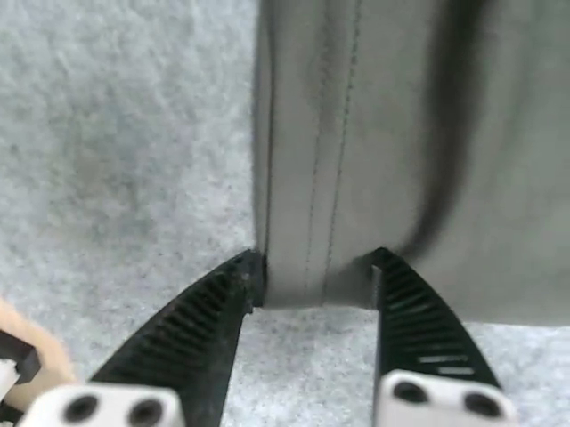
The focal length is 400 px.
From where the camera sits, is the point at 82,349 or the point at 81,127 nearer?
the point at 81,127

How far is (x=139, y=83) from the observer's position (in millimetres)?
98

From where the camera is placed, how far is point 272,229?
0.116 metres

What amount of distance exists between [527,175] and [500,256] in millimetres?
24

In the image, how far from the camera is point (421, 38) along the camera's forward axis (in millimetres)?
87

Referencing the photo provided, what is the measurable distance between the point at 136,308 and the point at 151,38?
8.7 centimetres

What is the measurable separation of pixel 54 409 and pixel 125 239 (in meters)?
0.059

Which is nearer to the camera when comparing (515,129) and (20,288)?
(515,129)

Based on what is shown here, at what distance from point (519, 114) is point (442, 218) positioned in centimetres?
3.1

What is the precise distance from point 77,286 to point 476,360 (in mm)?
119

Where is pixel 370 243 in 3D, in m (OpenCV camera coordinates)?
(0.025, 0.010, 0.114)

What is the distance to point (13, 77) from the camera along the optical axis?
101mm

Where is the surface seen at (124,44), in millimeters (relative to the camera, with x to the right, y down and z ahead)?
(-36, -38, 94)

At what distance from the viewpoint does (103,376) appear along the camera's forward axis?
0.081 metres

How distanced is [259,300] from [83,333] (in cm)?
6.9

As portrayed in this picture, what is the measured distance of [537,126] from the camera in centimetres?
9.4

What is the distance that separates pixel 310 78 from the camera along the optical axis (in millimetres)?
93

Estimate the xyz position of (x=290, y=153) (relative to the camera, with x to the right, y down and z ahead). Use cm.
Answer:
(0.3, -1.4, 10.4)

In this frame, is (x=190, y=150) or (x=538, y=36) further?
(x=190, y=150)

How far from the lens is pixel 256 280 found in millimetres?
120

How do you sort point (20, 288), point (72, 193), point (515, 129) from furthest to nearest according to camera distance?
point (20, 288) > point (72, 193) > point (515, 129)

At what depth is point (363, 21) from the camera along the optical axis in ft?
0.283

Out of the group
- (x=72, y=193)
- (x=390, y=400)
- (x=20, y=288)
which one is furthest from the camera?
(x=20, y=288)
